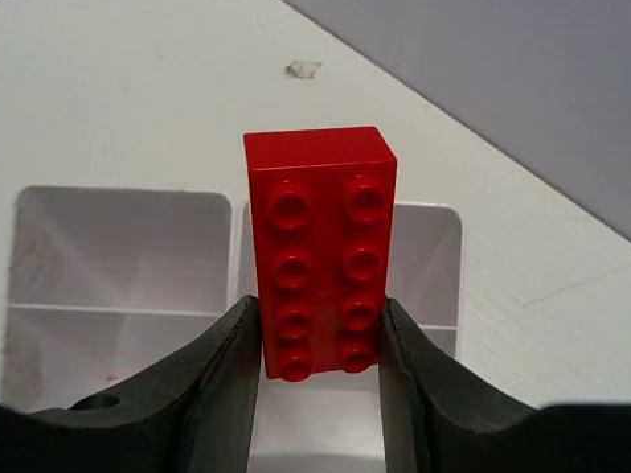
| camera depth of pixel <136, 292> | 33.0 cm |
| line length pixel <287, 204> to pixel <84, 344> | 18.4 cm |
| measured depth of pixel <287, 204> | 11.1 cm |
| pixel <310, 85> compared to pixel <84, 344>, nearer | Pixel <84, 344> |
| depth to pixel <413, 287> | 24.8 cm |
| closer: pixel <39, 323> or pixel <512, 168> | Pixel <39, 323> |
